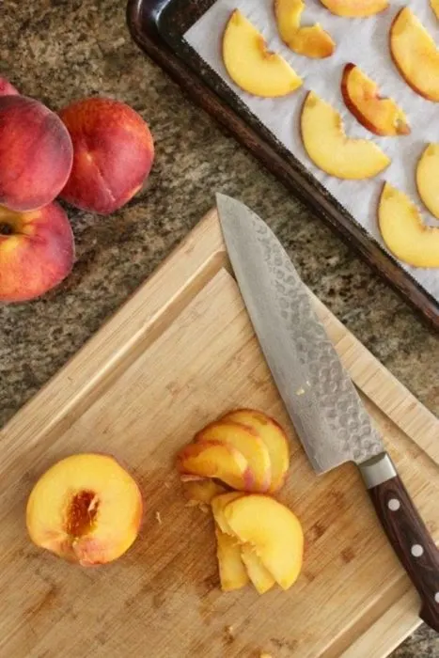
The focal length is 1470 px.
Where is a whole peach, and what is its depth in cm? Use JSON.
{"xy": [106, 154], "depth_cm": 90.2}
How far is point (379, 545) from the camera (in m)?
0.926
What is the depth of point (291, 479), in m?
0.930
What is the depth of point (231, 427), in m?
0.916
